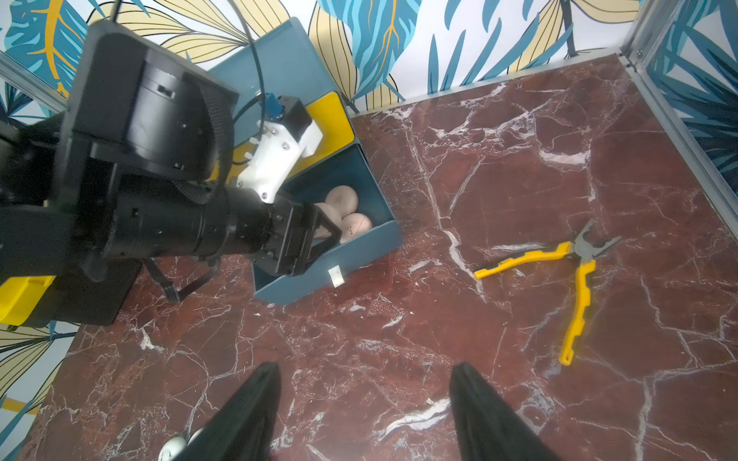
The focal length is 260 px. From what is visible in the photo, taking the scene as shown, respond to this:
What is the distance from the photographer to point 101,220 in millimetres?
147

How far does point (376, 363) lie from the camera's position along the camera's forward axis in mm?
358

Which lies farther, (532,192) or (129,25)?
(129,25)

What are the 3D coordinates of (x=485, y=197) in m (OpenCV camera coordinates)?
(0.197, -0.043, 0.414)

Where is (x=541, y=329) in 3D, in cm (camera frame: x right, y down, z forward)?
(22.1, 11.7, 31.8)

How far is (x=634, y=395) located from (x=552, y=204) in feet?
0.728

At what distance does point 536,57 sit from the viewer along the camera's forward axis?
506 millimetres

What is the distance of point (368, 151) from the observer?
1.758 feet

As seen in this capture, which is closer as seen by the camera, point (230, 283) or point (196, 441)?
point (196, 441)

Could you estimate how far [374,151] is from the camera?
1.739ft

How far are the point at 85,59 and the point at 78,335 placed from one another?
72.0 centimetres

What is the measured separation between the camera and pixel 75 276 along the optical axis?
48.1 cm

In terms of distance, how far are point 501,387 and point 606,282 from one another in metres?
0.177

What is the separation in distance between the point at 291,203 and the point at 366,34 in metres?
0.417

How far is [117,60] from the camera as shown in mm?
124

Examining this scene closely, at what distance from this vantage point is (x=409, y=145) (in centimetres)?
50.7

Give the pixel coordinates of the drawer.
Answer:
(295, 283)

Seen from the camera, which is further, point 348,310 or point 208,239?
point 348,310
